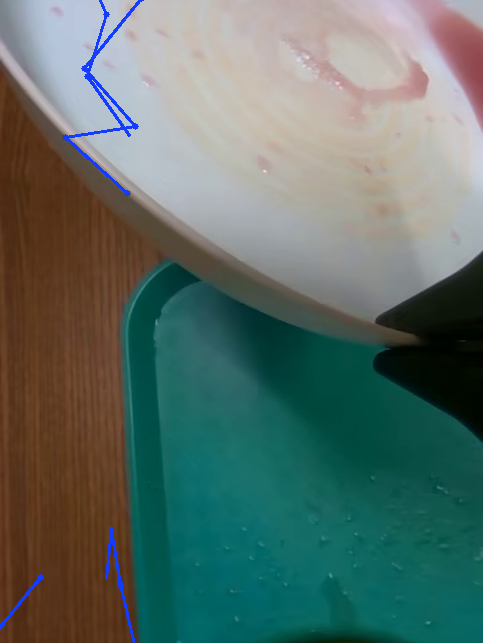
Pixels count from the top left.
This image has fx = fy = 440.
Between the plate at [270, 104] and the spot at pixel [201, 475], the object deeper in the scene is the spot at pixel [201, 475].
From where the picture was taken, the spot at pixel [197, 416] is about 9.9 in away.
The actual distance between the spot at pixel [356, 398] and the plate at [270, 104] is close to 6.9 in.
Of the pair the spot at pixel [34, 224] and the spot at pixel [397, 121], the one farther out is the spot at pixel [34, 224].
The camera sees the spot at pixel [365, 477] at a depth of 9.1 in.
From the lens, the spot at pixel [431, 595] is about 8.5 in away.
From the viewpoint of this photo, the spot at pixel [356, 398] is 9.5 in away.
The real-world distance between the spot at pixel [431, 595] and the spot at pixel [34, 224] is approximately 12.7 in.
